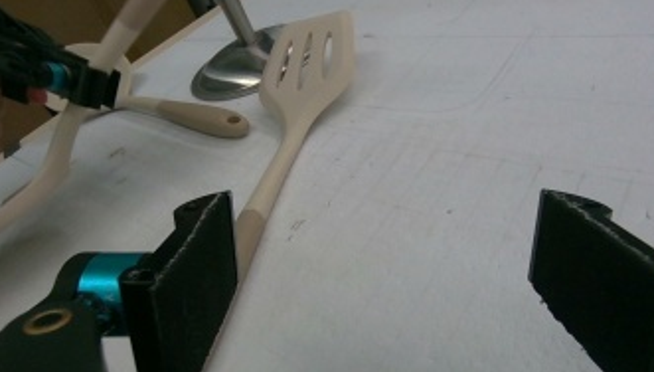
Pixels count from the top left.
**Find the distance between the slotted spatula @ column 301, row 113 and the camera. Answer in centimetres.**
Approximately 30.5 centimetres.

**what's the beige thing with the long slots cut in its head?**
a slotted spatula

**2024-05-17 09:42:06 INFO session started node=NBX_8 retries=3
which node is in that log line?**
The node in the log line is NBX_8.

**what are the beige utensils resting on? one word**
Table

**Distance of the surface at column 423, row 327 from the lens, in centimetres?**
Approximately 17.1 centimetres.

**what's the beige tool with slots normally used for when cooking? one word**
Flipping

